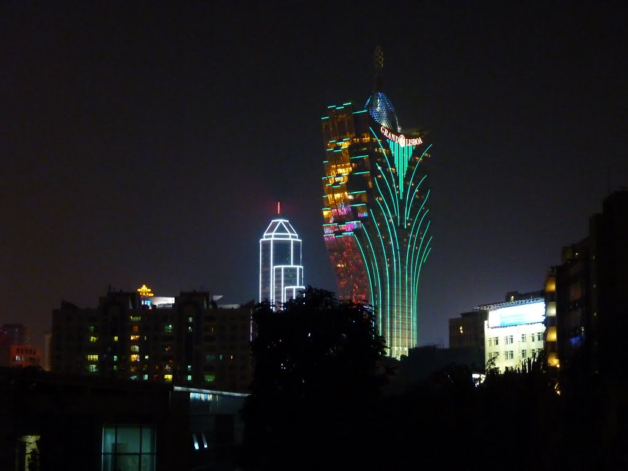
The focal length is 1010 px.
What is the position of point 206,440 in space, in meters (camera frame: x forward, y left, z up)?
(69.31, 7.34, -14.07)

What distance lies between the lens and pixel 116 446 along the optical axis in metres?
53.7

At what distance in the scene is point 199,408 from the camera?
219 feet

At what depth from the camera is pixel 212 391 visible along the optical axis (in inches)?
2847

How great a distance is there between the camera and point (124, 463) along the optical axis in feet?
176

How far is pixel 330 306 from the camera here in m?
59.8

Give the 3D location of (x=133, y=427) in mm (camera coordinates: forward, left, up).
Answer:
(54281, 9700, -10326)

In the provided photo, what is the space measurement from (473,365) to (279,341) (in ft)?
52.4

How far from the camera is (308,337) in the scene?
57.0 metres

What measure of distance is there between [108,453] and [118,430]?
1316 millimetres

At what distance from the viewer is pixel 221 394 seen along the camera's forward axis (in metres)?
77.8

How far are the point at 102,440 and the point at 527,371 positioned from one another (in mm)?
25045

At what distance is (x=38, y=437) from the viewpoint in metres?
53.2

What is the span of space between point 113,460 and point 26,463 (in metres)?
4.65

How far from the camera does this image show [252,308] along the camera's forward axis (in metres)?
62.2

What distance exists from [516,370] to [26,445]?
1062 inches

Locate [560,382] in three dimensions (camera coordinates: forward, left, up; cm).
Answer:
(4172, -1019, -609)

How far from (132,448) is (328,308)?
44.6ft
